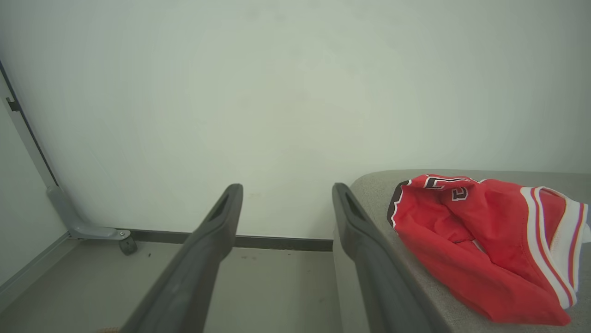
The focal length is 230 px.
Tell me how far into the scene the surface at (105, 258) sits, measured from the camera. [cm] Use a full sentence.

The depth of the surface at (105, 258) is 71.8 centimeters.

As seen in the photo, which lies farther from the camera: the surface at (226, 47) or the surface at (282, 218)? Use a full sentence.

From the camera's viewpoint, the farther of the surface at (226, 47) and the surface at (282, 218) is the surface at (282, 218).

If you measured from the camera, would the surface at (275, 231) or the surface at (418, 200) be closer? Use a full sentence.

Between the surface at (275, 231) and the surface at (418, 200), the one more in the foreground is the surface at (418, 200).

What is the distance between the camera and the surface at (79, 146)? [cm] Use a full sentence.

The surface at (79, 146) lies at roughly 62.4 centimeters from the camera.

Measure the surface at (105, 258) to the surface at (226, 47), straight line. [cm] Use a full sentence.

The straight-line distance between the surface at (105, 258) and the surface at (226, 47) is 76.5 centimeters.

depth of the surface at (133, 143)
[cm] Use a full sentence.

In this image, the depth of the surface at (133, 143) is roughly 60.8 centimeters.

What's the spatial distance between the surface at (275, 231) and the surface at (282, 218)? [cm] Use a full sentence.

distance from the surface at (275, 231) to the surface at (282, 218) is roughly 6.2 centimeters

